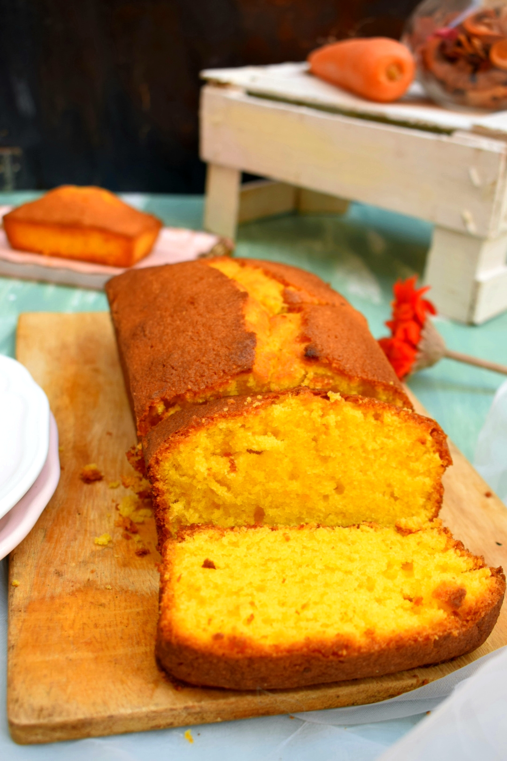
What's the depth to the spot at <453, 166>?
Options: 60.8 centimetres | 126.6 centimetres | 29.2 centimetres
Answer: 60.8 centimetres
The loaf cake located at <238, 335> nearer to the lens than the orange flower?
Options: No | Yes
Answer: Yes
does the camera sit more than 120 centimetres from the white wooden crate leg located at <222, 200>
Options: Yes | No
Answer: No
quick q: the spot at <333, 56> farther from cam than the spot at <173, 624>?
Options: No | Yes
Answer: Yes
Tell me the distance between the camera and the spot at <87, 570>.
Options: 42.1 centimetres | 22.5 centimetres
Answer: 42.1 centimetres
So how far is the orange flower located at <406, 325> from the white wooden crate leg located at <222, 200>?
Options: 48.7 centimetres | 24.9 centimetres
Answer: 24.9 centimetres
